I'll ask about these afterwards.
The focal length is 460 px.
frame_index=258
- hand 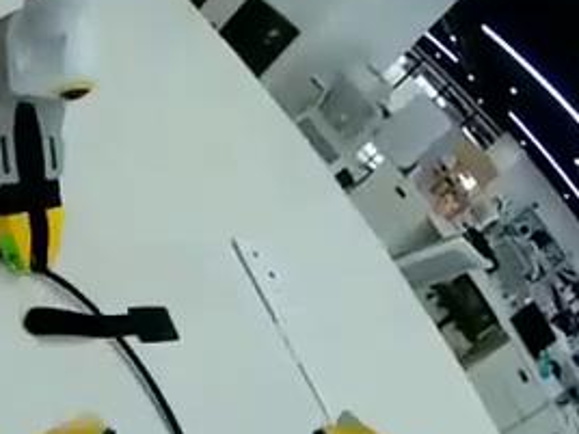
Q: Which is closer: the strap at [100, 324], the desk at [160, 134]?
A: the strap
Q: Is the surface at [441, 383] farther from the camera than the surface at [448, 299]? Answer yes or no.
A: no
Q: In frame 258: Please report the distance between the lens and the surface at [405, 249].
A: roughly 241.9 centimeters
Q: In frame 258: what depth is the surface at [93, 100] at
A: roughly 55.2 centimeters
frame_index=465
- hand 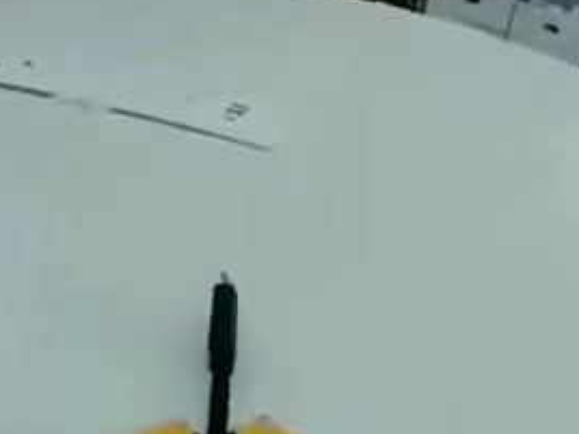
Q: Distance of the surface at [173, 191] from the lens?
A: roughly 22.4 centimeters
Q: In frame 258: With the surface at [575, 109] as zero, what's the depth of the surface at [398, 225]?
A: roughly -174.9 centimeters
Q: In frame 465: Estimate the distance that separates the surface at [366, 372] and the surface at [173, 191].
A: roughly 13.0 centimeters
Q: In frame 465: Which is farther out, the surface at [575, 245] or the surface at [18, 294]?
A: the surface at [575, 245]
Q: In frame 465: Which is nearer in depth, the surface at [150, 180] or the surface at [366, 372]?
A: the surface at [366, 372]
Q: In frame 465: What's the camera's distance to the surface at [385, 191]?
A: roughly 25.2 centimeters
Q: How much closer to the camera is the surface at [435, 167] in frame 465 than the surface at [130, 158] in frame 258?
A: 24.2 centimeters
